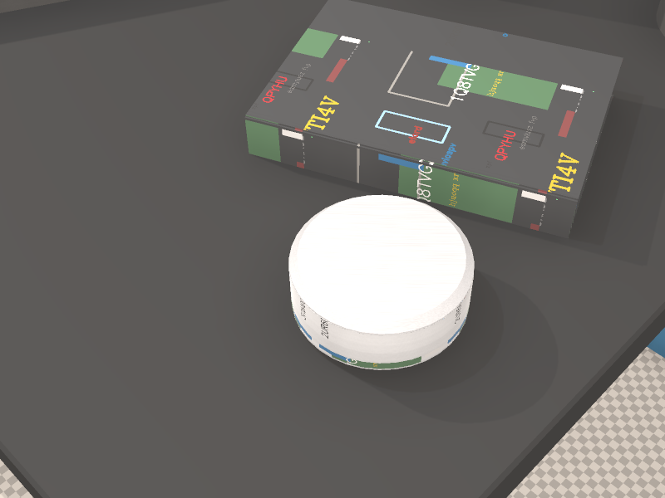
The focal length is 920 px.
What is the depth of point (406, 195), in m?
0.49
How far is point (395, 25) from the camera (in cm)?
55.2
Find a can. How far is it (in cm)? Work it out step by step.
Pixel: (381, 281)
Edge pixels: (290, 282), (472, 282)
Apparent size = 472 - 290 = 182 px
True size ≈ 8.1 cm
Distance from the camera = focal length × true size / apparent size = 920 × 8.1 / 182 = 40.9 cm
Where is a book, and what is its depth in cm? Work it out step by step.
Pixel: (439, 113)
Edge pixels: (281, 64), (596, 148)
Apparent size = √((596 - 281)² + (148 - 64)²) = 326 px
True size ≈ 18.2 cm
Distance from the camera = focal length × true size / apparent size = 920 × 18.2 / 326 = 51.4 cm
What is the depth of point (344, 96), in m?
0.51
